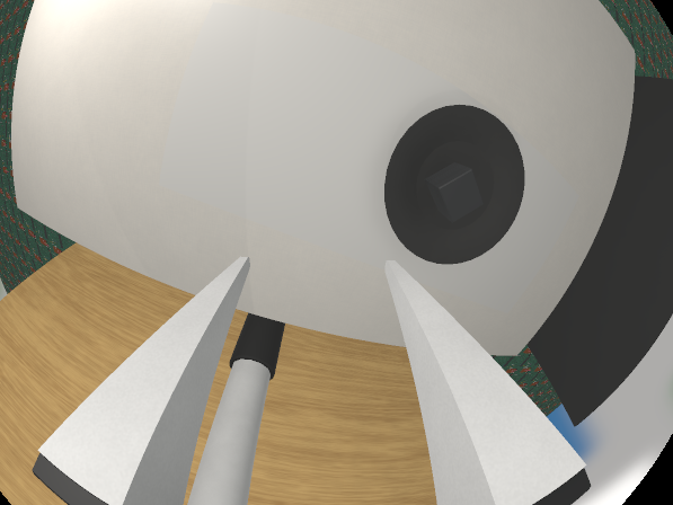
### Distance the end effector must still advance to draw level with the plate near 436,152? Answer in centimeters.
Estimated 19.6 cm.

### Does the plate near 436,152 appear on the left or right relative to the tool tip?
Hmm, right.

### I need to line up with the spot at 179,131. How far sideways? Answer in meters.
Estimate: 0.178 m to the left.

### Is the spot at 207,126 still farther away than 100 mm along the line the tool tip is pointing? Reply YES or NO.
YES

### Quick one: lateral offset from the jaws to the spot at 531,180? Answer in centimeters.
For the spot at 531,180: 30.7 cm to the right.

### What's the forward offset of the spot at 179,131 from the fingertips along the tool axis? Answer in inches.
Around 8.3 in to go.

